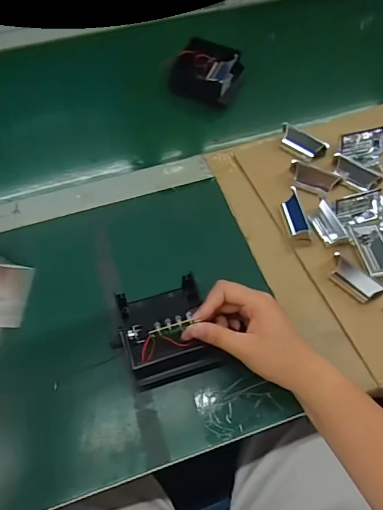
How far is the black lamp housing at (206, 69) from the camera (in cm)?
59.8
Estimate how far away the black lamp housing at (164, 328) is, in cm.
41.2
